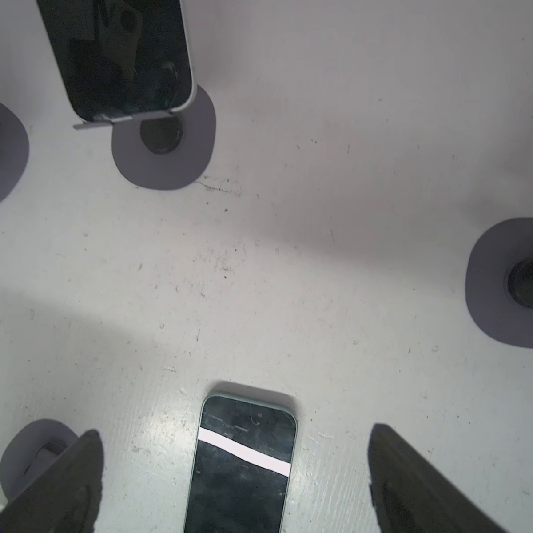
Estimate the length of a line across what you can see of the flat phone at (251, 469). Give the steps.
Real size ≈ 7.0 cm
Edges: (194, 461), (289, 475)
Size in pixels = √((289 − 194)² + (475 − 461)²) = 96 px
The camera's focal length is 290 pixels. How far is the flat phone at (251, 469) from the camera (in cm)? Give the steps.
Depth = focal length × real size ÷ size in pixels = 290 × 7.0 ÷ 96 = 21.1 cm
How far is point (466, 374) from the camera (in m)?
0.21
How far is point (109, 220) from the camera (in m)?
0.24
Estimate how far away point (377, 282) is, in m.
0.21
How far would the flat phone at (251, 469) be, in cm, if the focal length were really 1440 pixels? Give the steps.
Depth = focal length × real size ÷ size in pixels = 1440 × 7.0 ÷ 96 = 105.0 cm
